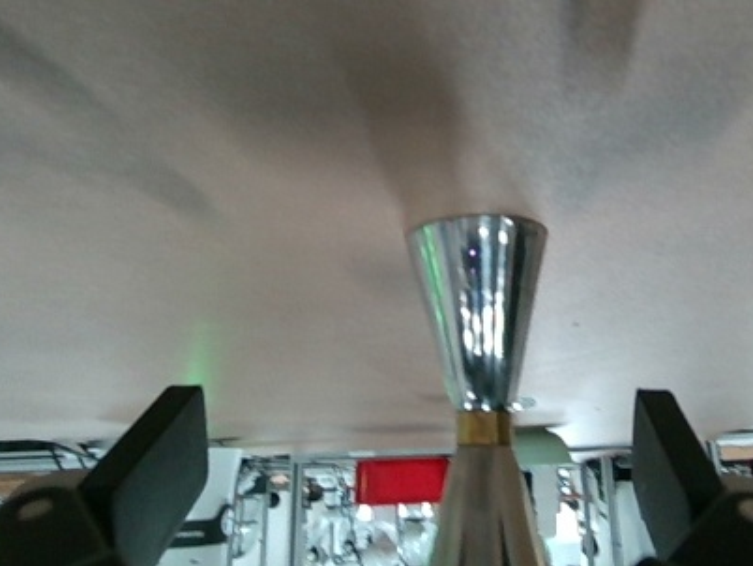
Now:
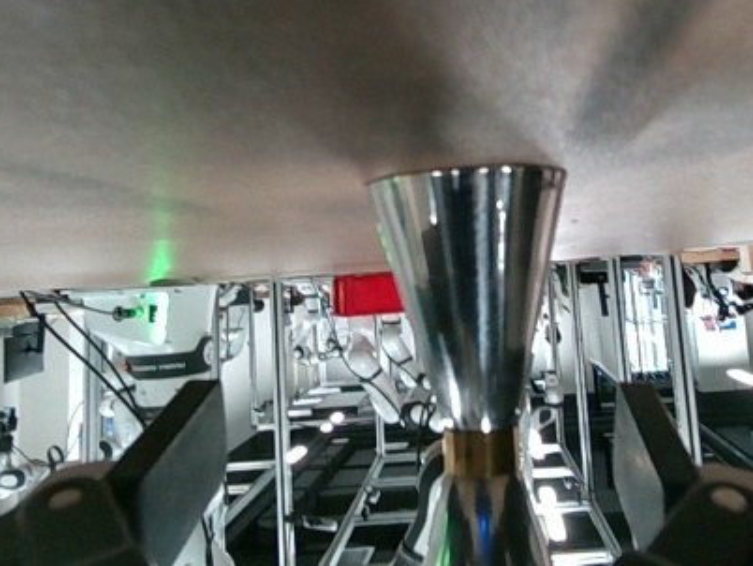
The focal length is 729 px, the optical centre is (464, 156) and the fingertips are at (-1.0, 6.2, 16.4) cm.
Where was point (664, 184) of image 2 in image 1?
[657, 286]
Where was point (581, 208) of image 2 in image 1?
[580, 308]
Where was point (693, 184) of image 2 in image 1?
[686, 289]
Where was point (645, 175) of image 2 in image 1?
[635, 266]
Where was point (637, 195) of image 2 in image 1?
[635, 301]
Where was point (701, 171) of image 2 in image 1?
[690, 268]
